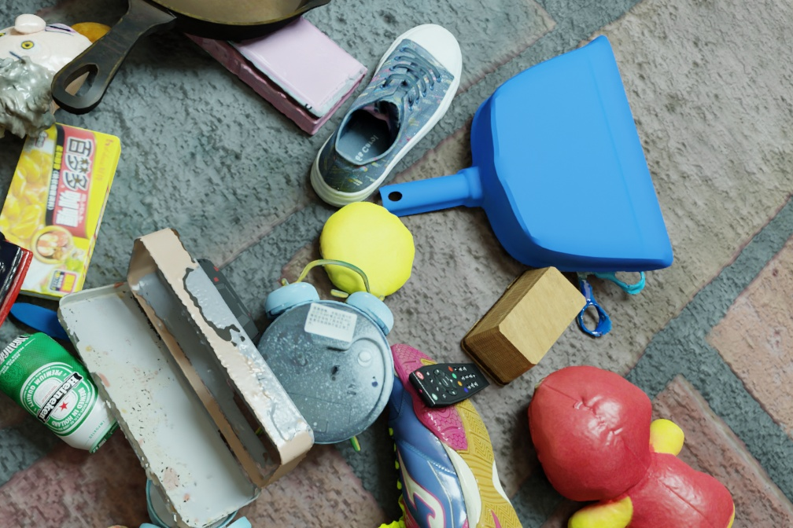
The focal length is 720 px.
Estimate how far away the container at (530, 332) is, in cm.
68.7
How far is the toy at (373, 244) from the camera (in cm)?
67.7
